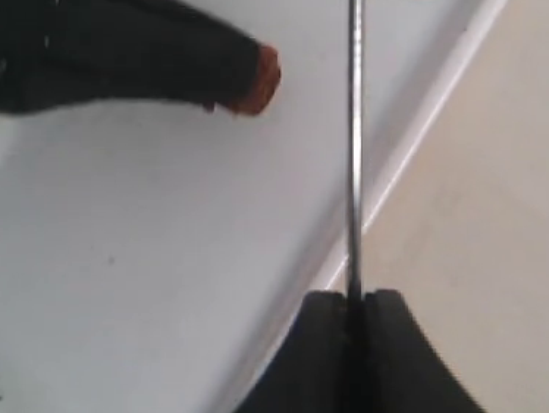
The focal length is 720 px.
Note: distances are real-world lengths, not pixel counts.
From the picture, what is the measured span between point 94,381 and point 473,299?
150mm

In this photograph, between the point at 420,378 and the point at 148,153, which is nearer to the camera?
the point at 420,378

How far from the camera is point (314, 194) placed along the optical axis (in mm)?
249

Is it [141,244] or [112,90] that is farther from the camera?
[141,244]

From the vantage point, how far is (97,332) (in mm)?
290

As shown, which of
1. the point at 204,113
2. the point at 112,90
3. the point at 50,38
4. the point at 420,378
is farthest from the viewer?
the point at 204,113

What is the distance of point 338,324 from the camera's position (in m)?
0.103

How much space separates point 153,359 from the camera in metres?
0.274

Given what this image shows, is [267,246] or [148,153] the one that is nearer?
[267,246]

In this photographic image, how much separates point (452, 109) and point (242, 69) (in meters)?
0.069

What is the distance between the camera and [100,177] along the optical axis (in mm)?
304

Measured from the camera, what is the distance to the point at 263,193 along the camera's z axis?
26.0 centimetres

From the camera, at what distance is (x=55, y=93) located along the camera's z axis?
20.2 cm

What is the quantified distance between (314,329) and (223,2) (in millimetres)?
210

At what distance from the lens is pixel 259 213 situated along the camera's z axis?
0.260 m

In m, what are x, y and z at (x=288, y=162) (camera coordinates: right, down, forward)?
(0.005, -0.016, 0.257)

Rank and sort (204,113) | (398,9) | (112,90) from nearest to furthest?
(112,90) → (398,9) → (204,113)

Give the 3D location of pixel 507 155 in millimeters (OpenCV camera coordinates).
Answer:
(71, -16, 216)

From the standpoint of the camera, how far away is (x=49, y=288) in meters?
0.309

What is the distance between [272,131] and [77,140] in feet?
0.320

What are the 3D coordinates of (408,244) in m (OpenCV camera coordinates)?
(0.043, 0.012, 0.229)

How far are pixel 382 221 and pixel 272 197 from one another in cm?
4.3

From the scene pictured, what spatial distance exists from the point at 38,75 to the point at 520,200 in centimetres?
14.0
